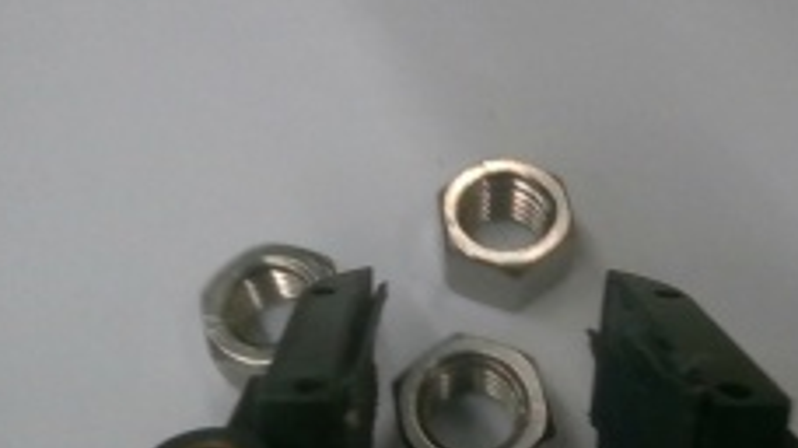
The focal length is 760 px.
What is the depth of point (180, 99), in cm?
15.3
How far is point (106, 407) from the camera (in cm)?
12.0
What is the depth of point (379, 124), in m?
0.146
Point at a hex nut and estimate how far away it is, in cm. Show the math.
Position in the image: (502, 194)
Edges: (502, 161), (516, 307)
Apparent size = √((516 - 502)² + (307 - 161)²) = 147 px
Real size ≈ 2.4 cm
Depth = focal length · real size / apparent size = 760 · 2.4 / 147 = 12.4 cm
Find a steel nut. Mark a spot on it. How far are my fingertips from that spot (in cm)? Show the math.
Where the fingertips would meet: at (471, 351), depth ≈ 11.2 cm
Steel nut: at (467, 369), depth ≈ 11.2 cm
Forward = object depth - fingertip depth = 11.2 - 11.2 = 0.0 cm
Right of the fingertips ≈ -0.1 cm
Down from the fingertips ≈ 0.3 cm
Total distance = √(forward² + right² + down²) = √(0.0² + (-0.1)² + 0.3²) = 0.3 cm
